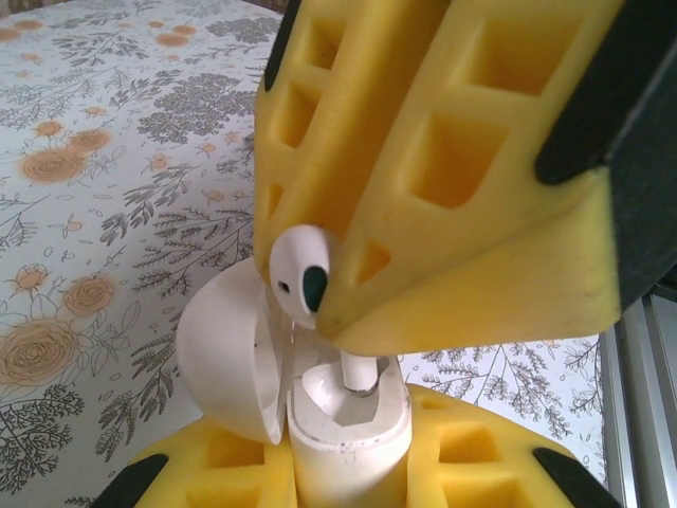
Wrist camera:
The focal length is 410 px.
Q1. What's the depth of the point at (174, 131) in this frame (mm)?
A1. 383mm.

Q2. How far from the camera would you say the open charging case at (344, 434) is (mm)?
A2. 59mm.

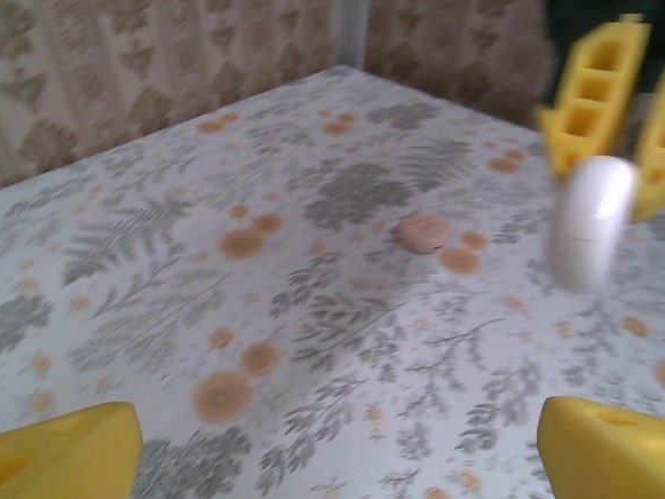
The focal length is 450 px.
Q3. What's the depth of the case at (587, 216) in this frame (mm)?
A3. 138mm.

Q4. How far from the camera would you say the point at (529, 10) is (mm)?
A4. 655mm.

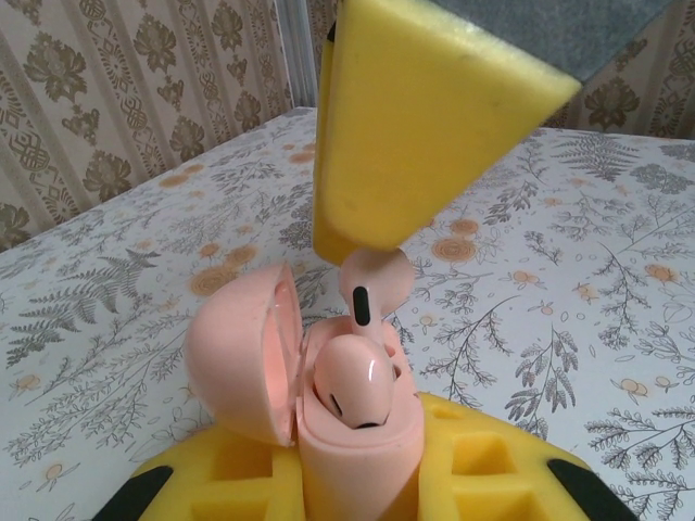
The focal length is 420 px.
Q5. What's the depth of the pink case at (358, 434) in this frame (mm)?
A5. 60mm.

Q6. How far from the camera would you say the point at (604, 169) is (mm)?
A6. 484mm.

